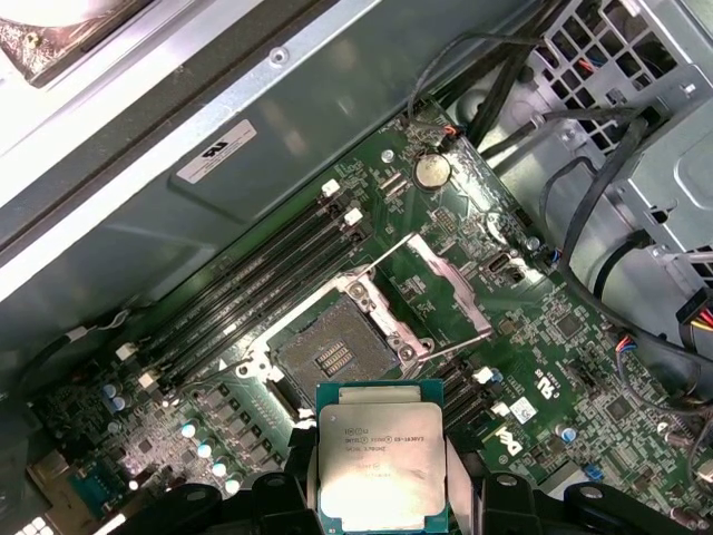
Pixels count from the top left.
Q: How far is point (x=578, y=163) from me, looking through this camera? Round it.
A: About 27 cm.
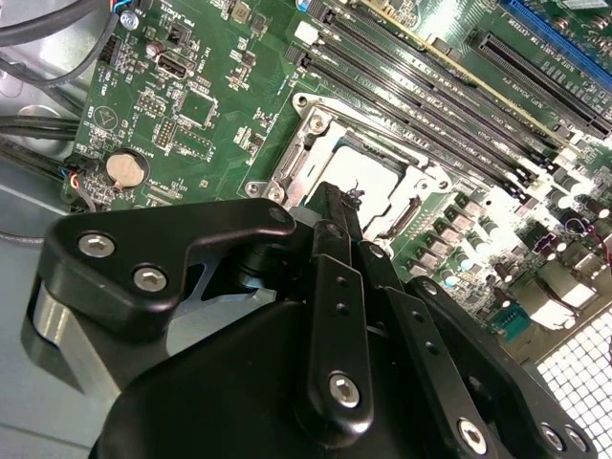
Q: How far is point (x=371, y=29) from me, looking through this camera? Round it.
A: About 17 cm.
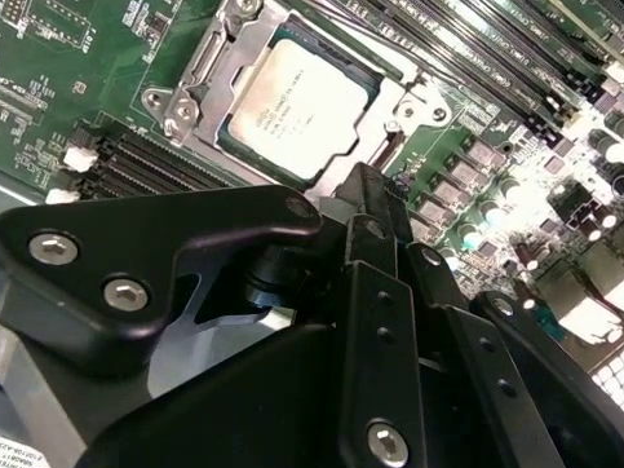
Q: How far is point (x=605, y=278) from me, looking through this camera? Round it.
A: About 21 cm.
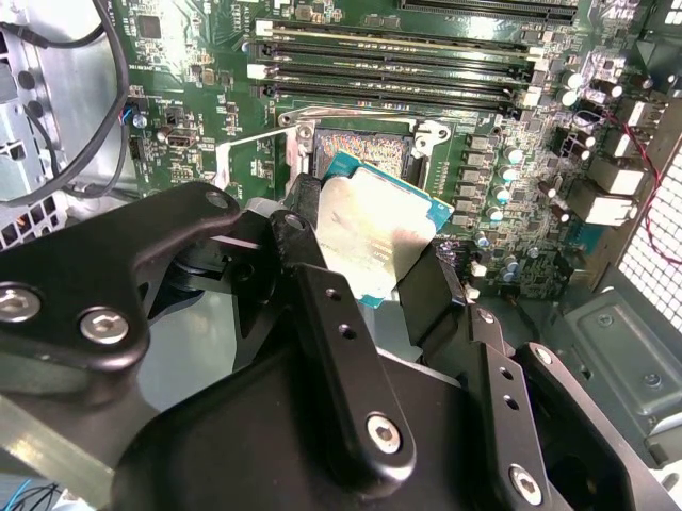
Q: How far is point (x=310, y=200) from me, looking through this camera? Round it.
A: About 14 cm.
